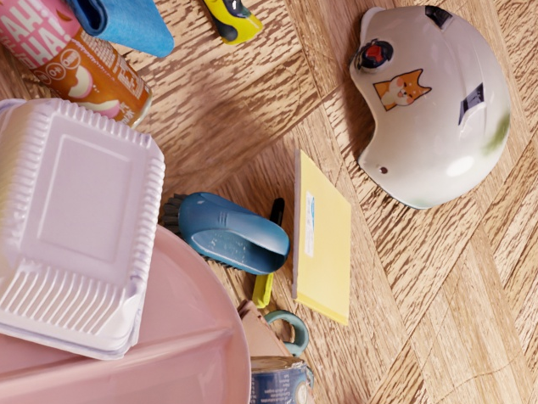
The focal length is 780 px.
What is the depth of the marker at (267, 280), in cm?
78.6
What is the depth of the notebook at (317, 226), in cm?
81.1
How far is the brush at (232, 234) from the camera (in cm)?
70.1
